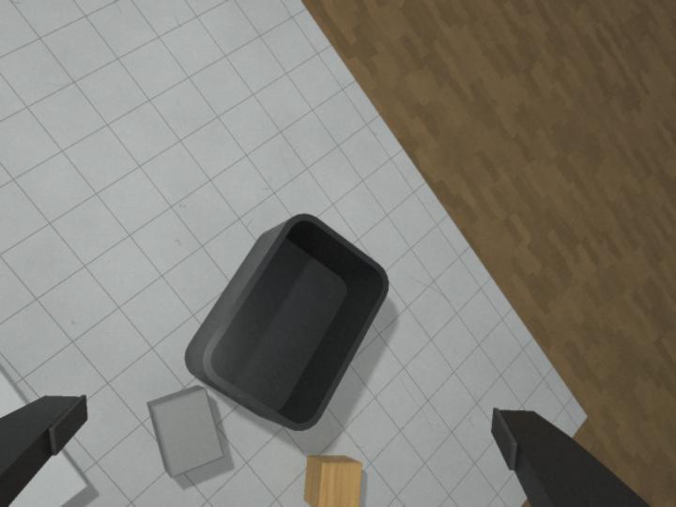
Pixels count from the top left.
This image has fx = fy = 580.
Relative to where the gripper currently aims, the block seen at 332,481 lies 0 cm to the right and 18 cm down.
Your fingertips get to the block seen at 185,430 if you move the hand 9 cm to the left, 12 cm down and 21 cm forward.
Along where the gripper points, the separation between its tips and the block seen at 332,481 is 24 cm.
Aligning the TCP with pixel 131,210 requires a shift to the left.
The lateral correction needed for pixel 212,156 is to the left.
